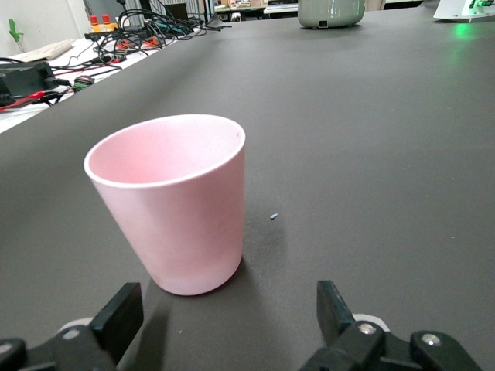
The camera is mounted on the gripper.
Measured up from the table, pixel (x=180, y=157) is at 56mm.
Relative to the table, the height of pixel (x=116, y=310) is 33mm.
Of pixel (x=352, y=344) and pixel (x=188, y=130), pixel (x=352, y=344) is lower.
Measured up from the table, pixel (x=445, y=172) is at 0mm.
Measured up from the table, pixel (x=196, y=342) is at 0mm.
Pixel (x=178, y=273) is 22mm above the table.
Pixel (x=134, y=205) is 71mm above the table.
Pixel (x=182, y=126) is 75mm above the table.
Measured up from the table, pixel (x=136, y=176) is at 56mm.
